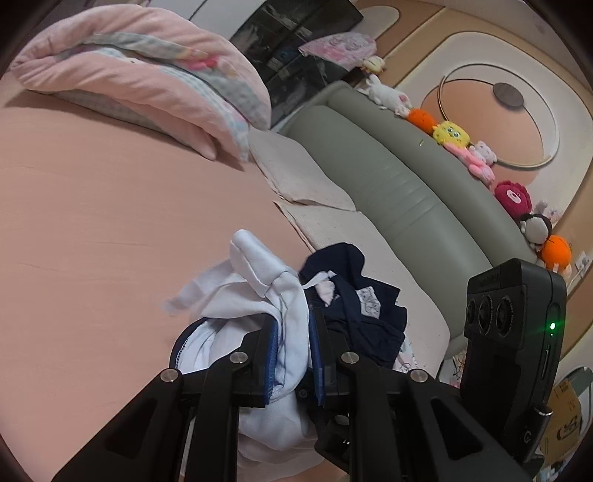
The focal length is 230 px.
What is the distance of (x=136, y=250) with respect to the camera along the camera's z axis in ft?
0.887

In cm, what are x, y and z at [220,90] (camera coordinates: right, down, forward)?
(-20.8, -46.8, 50.4)

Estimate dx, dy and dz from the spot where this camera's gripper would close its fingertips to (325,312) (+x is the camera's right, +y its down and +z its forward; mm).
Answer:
(56, 63, 246)

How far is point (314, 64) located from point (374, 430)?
2386mm

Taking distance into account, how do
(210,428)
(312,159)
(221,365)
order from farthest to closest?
(312,159), (221,365), (210,428)

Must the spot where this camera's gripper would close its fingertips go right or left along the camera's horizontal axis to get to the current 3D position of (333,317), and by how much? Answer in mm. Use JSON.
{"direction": "right", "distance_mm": 67}

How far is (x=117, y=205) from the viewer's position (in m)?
0.288

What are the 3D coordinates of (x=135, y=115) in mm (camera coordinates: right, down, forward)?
(-445, -390, 436)

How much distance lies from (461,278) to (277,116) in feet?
7.142

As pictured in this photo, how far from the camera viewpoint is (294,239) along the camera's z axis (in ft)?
1.966

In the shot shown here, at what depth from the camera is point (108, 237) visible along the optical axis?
24.5 cm

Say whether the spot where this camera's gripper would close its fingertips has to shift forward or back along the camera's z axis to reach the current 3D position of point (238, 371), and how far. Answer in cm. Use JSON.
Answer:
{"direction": "back", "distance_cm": 6.7}

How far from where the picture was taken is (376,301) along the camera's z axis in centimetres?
46.6

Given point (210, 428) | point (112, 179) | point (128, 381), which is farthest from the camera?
point (112, 179)

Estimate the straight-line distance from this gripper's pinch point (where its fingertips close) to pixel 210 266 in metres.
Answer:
0.256

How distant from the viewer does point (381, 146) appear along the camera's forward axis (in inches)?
39.12

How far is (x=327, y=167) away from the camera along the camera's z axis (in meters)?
1.111

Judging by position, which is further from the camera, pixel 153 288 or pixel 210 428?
pixel 153 288

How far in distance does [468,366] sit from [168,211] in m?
0.450

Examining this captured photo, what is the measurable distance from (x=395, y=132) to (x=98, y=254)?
47.54 inches

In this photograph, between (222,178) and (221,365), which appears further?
(222,178)

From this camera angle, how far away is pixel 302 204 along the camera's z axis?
783 mm

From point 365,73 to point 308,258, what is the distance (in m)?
1.458

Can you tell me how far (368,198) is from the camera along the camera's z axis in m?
0.948

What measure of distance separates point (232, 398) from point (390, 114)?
1.314 meters

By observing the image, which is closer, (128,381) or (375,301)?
(128,381)

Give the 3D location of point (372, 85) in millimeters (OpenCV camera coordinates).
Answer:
(465, -989, 1011)
